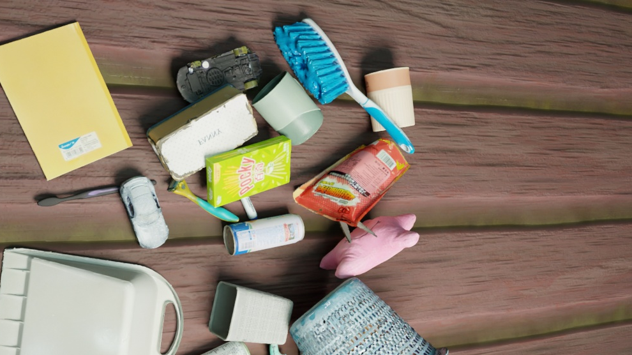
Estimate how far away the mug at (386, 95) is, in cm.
110.3
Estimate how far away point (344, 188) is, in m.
1.004
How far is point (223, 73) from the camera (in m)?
0.959
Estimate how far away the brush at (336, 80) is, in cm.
103.4
